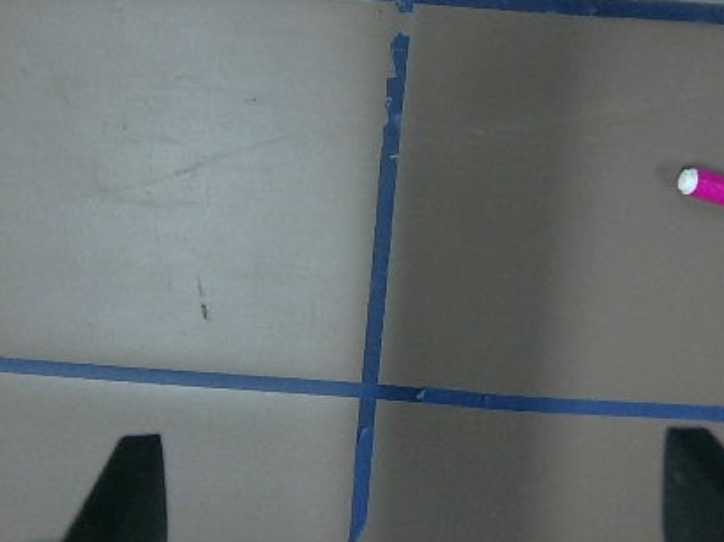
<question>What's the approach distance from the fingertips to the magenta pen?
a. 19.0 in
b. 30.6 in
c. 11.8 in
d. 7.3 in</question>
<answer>c.</answer>
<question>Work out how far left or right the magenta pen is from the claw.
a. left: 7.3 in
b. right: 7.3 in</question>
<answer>b.</answer>
